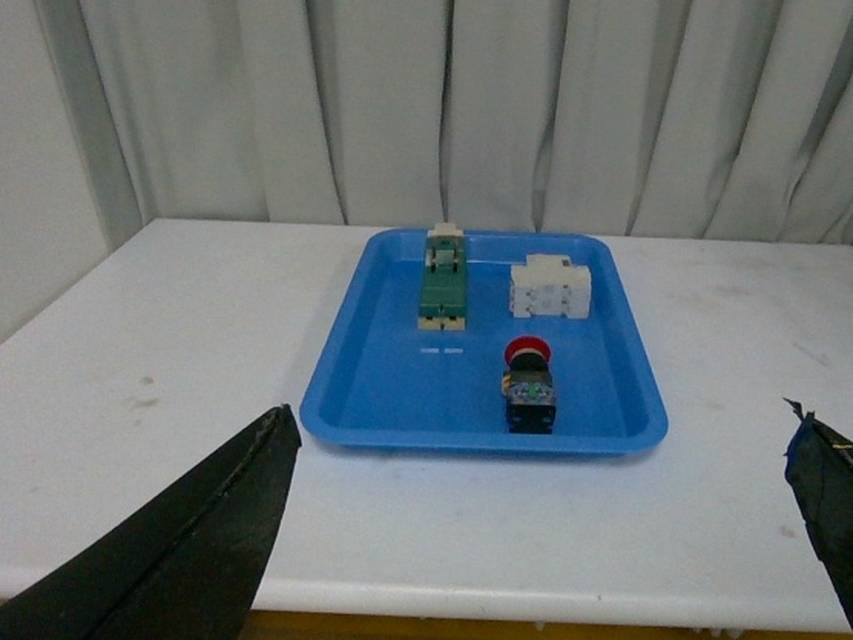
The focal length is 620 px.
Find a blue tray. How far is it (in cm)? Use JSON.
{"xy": [395, 385], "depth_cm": 50.2}
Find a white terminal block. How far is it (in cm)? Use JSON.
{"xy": [551, 286], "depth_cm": 57.5}
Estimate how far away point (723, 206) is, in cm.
72.0
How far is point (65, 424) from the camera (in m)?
0.458
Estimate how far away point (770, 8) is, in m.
0.606
